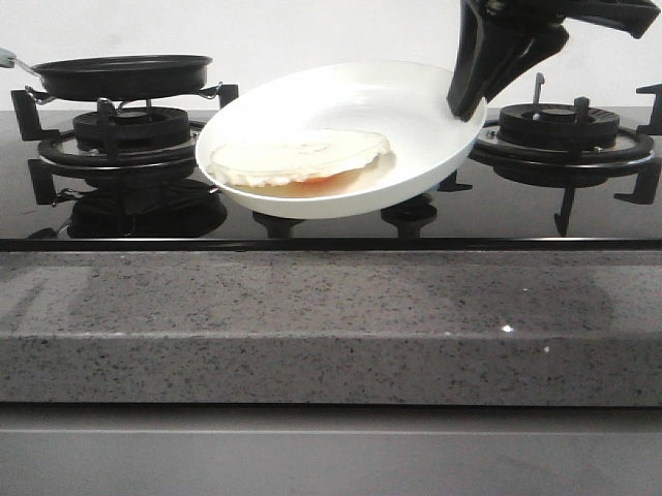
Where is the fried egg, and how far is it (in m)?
(339, 159), 0.267 m
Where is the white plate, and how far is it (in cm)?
(343, 137), 55.1 cm
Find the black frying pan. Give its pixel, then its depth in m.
(100, 78), 0.430 m
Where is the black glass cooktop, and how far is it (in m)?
(478, 214), 0.488 m
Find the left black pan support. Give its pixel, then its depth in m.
(65, 161), 0.457 m
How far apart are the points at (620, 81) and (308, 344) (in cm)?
75.3
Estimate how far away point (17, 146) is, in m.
0.819
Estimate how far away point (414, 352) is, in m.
0.233
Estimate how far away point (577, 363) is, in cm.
23.4
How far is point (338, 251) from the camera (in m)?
0.310
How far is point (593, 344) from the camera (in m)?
0.230
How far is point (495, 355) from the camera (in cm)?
23.3
